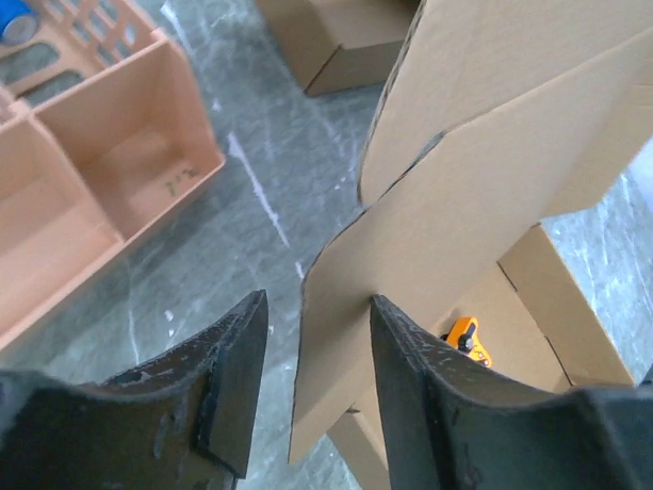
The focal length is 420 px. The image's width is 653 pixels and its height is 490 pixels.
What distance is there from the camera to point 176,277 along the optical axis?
27.6cm

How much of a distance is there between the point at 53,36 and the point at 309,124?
0.628ft

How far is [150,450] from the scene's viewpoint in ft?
0.190

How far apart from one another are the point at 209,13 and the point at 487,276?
351 mm

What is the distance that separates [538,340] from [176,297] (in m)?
0.365

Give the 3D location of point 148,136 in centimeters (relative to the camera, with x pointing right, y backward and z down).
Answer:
(-12.4, -28.9, -7.5)

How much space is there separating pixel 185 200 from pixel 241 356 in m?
0.181

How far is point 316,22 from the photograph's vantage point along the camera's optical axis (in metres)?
0.323

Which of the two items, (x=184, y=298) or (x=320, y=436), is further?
(x=184, y=298)

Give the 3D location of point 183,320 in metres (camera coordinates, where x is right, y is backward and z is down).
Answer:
(-0.093, -0.271, 0.049)

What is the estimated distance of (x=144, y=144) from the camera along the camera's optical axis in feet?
0.940

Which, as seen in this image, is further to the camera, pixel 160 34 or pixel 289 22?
pixel 289 22

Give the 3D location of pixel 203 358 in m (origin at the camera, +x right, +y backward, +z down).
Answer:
(-0.026, -0.088, 0.024)

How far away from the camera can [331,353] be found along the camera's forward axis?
15.7 centimetres

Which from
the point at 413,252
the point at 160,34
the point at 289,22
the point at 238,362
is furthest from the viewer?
the point at 289,22

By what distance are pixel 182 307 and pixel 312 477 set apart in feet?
0.483

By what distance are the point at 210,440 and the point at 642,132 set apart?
38.1cm

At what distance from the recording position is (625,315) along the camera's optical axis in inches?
20.80

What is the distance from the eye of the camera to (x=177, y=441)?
68 millimetres

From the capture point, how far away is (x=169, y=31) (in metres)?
0.322

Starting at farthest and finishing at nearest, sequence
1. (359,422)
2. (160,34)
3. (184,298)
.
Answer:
(184,298)
(359,422)
(160,34)

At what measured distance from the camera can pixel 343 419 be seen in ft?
0.868

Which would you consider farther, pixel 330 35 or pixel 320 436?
pixel 330 35
